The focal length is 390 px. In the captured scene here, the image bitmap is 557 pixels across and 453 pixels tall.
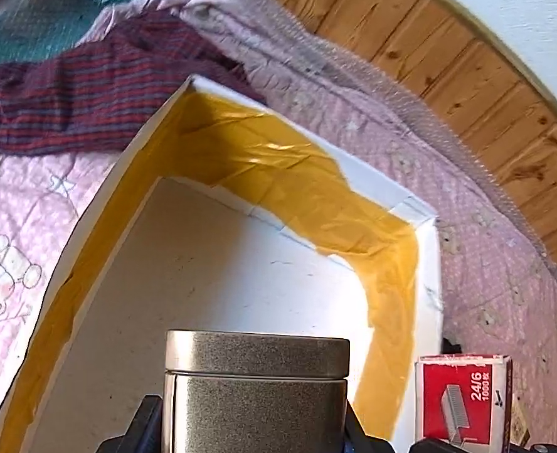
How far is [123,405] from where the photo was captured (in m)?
0.234

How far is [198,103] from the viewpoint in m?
0.274

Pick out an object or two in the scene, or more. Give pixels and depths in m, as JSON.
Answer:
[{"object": "square bronze metal tin", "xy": [254, 432], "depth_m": 0.081}, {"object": "staple box", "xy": [465, 398], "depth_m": 0.117}, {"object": "striped garment", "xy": [82, 93], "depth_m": 0.320}, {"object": "open white box", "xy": [427, 282], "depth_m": 0.268}]

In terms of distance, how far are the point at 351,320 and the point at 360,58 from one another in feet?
1.221

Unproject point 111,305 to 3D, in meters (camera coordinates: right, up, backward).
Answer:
(-0.126, -0.057, -0.267)

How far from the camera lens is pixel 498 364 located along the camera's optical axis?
4.37 inches

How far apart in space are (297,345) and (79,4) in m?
0.585

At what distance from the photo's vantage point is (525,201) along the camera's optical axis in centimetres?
59.8

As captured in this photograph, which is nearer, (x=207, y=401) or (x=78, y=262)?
(x=207, y=401)

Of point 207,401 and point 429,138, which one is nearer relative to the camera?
point 207,401

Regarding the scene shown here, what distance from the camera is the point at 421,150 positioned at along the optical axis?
23.23 inches

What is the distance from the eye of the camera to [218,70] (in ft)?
1.238

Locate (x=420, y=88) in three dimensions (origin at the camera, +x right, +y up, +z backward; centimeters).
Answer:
(21.8, 22.0, -54.3)

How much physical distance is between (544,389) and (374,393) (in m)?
0.430

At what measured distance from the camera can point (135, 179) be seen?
0.256 m

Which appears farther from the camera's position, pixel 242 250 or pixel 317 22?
pixel 317 22

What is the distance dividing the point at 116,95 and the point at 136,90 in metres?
0.020

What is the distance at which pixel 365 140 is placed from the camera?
0.535 meters
